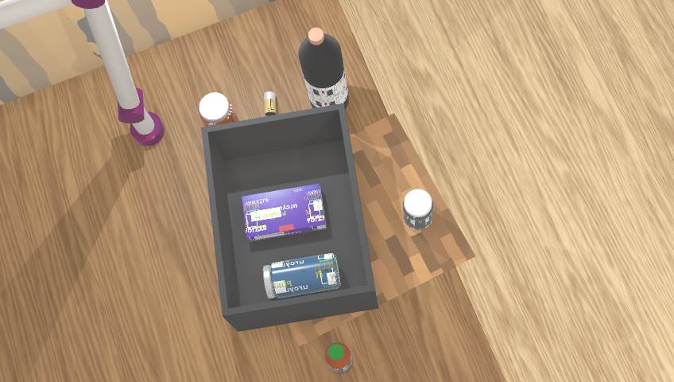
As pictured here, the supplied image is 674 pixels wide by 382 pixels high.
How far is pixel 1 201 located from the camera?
215.5 centimetres

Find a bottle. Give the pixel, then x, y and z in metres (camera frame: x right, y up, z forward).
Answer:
(338,357), at (0.004, -0.322, 1.854)

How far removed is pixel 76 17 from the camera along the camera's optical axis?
6.684 feet

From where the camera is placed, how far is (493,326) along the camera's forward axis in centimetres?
287.5

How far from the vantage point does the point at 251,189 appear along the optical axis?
2.113 meters

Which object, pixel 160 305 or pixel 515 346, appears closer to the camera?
pixel 160 305

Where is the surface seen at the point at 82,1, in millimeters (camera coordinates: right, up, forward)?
(-420, 312, 1582)

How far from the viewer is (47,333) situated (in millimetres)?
2049

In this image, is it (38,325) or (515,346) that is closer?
(38,325)

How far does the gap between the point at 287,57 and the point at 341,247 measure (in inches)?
18.59

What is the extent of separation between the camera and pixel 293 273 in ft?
6.454

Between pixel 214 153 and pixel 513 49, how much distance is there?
1.457 m

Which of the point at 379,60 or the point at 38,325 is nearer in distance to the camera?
the point at 38,325

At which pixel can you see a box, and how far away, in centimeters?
(284, 212), 205.2 centimeters

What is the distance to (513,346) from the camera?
9.355 ft

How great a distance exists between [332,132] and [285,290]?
36.2cm

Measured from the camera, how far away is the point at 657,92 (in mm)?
3071

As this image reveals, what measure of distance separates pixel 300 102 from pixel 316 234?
0.315 meters

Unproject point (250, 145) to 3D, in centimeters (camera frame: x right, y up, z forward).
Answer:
(-18.7, 9.9, 208.3)
